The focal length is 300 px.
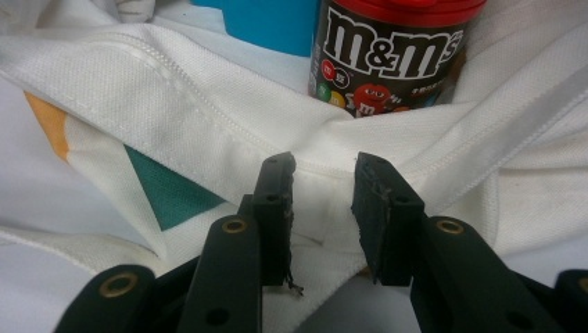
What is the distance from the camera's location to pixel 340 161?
10.7cm

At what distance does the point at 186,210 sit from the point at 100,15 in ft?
0.330

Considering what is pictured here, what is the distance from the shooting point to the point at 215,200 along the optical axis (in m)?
0.099

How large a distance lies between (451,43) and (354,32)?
36 millimetres

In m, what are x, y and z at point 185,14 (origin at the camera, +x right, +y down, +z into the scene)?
(-0.075, -0.105, 0.208)

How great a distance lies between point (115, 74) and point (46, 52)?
2.4 cm

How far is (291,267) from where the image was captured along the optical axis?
0.308ft

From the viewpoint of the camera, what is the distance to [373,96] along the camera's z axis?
124 mm

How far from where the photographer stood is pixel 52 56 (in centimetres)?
9.9

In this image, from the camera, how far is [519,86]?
95 millimetres

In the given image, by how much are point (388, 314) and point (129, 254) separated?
0.086 metres

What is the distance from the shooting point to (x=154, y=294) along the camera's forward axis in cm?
5.5

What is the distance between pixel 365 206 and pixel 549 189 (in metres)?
0.091

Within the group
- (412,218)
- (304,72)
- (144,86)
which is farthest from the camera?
(304,72)

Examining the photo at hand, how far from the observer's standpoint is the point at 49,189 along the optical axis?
0.408 feet

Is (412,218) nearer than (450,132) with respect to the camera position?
Yes

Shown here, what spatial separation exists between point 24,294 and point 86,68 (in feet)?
0.258

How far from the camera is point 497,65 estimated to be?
0.376ft

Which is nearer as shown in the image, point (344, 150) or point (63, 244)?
point (63, 244)

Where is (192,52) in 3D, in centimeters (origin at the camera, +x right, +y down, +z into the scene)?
(-3.4, -3.8, 10.1)

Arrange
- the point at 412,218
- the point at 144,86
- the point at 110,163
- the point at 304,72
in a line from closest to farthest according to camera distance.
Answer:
the point at 412,218 → the point at 144,86 → the point at 110,163 → the point at 304,72

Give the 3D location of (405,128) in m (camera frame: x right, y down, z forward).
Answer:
(0.039, -0.013, 0.105)
